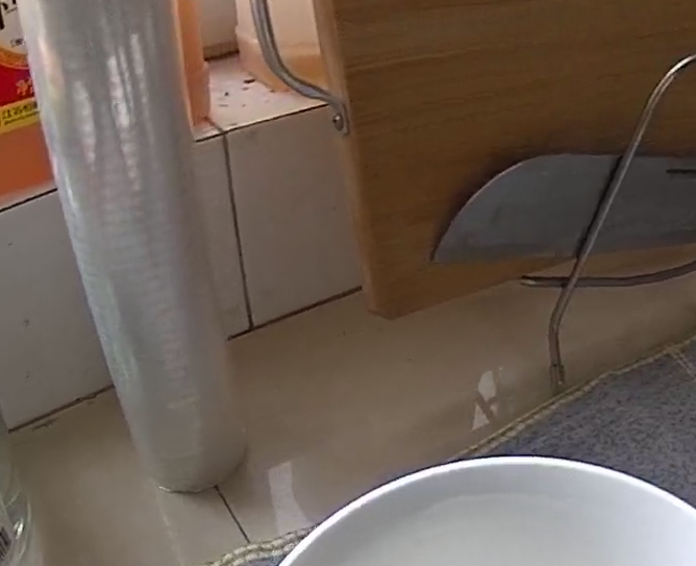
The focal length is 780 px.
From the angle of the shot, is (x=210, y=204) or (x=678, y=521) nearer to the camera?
(x=678, y=521)

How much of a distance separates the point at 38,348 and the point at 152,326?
0.099m

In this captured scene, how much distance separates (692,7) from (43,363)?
1.114 ft

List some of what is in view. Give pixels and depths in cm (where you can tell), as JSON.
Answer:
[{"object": "cutting board", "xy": [590, 15], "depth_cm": 30.6}, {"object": "knife", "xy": [676, 208], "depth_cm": 34.2}, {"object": "tall film roll", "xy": [121, 171]}]

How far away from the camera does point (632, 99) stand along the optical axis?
12.72 inches

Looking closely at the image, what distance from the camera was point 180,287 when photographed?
0.260 metres

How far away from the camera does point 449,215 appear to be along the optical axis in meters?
0.299

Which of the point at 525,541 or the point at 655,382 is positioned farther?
the point at 655,382

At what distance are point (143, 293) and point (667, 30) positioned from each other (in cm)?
25.3

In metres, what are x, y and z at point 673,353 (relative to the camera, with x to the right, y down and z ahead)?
(0.158, 0.030, 0.356)

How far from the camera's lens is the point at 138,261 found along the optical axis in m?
0.247

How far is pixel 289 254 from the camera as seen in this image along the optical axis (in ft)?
1.236

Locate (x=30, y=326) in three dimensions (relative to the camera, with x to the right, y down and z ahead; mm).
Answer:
(-139, 14, 322)

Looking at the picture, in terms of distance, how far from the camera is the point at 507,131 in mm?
301

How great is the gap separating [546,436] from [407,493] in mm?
179

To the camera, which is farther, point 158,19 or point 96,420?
point 96,420

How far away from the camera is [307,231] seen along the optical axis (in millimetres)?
376

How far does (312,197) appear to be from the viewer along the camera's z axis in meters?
0.367
